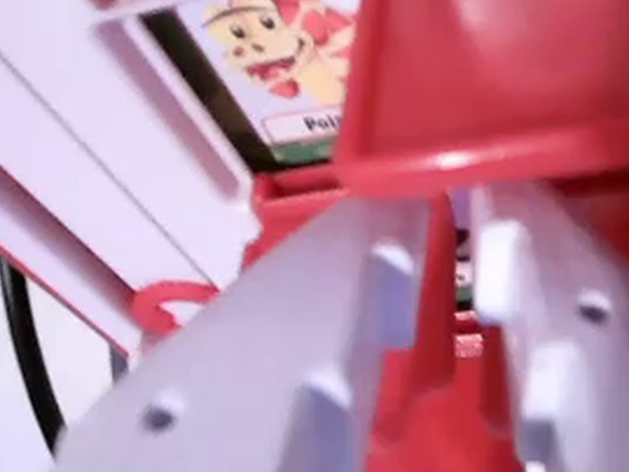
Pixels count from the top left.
Operator: For this image, is the spot at pixel x=127, y=318 less than 5.8cm away from the camera?
Robot: No.
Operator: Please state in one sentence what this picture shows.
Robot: The picture shows a close-up view of white gripper fingers in front of red and white plastic parts, with an illustrated cartoon card visible behind them.
Operator: how far away is the spot at pixel x=167, y=75 from the cartoon card near x=272, y=50
Robot: About 1.2cm.
Operator: Say which is more distant from the camera: the spot at pixel x=108, y=47 or the spot at pixel x=417, y=92.
Robot: The spot at pixel x=108, y=47.
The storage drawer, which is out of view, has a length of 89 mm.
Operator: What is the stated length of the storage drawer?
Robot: The stated length of the storage drawer is 89 mm.
Operator: Tell me the distance from the camera to the spot at pixel x=197, y=183.
Robot: About 10.0cm.
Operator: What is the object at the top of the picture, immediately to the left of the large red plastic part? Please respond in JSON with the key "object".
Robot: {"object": "card with a cartoon character"}
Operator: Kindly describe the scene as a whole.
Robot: Two pale, blurred gripper fingers extend into the view from the bottom, close to several glossy red plastic parts. A cartoon card with partly covered lettering is visible near the top, beside white plastic panels on the left. A black, cable-like curve appears at the lower left edge.
